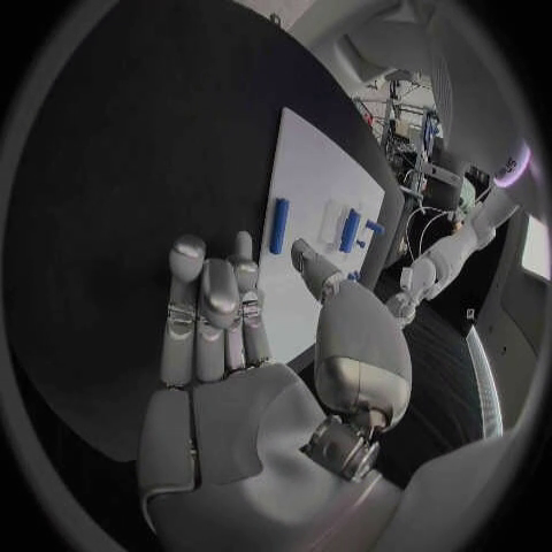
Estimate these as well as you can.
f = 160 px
The distance from the camera to the surface at 367,206 comes out to 29.9 cm.
The surface at 147,178 is at a depth of 8.8 cm.
The distance between the lens and the surface at 177,151 is 9.4 cm.
The surface at 311,345 has a depth from the camera of 42.3 cm.
The actual distance between the surface at 367,206 and the surface at 147,178 is close to 38.4 cm.
The surface at 311,345 lies at a distance from the surface at 244,229 of about 36.3 cm.
